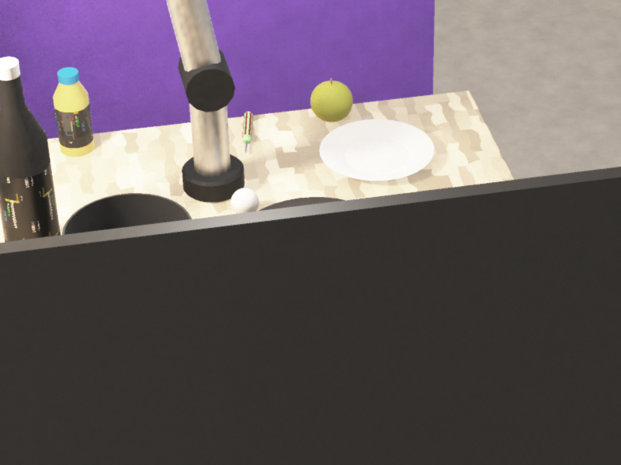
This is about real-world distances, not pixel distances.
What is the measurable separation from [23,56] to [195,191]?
0.54m

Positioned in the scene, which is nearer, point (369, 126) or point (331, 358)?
point (331, 358)

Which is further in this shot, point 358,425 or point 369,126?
point 369,126

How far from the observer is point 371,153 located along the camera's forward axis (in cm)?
247.1

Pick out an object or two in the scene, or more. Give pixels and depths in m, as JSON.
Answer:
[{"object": "ball", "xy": [244, 201], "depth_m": 2.325}, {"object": "screwdriver", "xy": [247, 129], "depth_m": 2.518}]

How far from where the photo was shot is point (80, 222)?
2.21 metres

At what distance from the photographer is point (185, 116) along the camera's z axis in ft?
9.43

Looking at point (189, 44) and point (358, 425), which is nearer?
point (358, 425)

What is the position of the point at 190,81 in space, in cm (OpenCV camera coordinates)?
(-16.3, -20.5, 226.6)

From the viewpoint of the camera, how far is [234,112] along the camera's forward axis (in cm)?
288.8

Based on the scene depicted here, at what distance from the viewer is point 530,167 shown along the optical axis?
387.9cm

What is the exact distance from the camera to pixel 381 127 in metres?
2.52

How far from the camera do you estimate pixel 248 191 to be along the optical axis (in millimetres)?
2332

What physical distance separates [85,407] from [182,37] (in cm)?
60.8

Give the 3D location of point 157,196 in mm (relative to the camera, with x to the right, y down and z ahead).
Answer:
(-204, -48, 2228)

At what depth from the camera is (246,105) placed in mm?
2883

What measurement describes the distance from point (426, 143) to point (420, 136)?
0.077 ft

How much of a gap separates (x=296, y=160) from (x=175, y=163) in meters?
0.18
